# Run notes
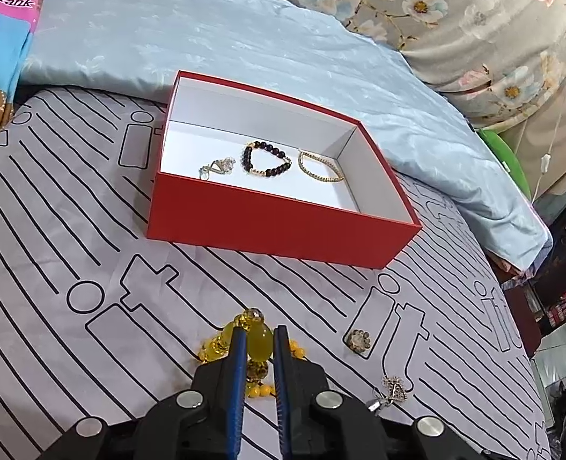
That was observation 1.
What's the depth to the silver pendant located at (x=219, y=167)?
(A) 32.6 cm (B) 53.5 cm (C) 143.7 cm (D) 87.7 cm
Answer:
A
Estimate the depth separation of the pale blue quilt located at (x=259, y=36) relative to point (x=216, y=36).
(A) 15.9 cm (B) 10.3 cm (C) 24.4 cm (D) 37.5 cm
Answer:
B
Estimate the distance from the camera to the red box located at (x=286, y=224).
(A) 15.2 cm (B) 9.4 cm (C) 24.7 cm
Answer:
C
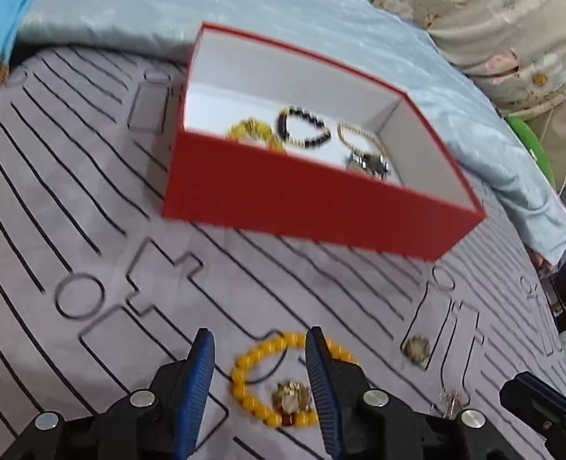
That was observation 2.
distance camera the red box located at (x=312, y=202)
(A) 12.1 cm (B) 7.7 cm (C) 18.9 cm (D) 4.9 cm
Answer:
C
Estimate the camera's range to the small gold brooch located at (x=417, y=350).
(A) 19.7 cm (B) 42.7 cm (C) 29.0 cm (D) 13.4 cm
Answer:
A
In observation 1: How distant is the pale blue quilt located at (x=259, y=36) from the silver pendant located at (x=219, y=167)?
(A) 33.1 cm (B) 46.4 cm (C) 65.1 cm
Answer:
B
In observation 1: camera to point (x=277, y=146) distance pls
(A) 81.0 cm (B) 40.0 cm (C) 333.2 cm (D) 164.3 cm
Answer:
B
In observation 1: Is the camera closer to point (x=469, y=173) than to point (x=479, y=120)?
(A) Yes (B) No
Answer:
A
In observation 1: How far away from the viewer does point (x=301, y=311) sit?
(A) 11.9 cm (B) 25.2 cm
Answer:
B
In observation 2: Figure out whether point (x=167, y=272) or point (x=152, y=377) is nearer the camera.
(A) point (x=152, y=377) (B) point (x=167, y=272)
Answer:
A
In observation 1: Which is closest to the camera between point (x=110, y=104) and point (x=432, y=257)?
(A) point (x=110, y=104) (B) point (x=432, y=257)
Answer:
A
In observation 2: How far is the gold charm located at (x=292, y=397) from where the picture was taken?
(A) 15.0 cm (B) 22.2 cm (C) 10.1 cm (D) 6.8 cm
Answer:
A
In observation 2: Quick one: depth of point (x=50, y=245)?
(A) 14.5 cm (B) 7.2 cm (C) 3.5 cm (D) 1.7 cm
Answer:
A
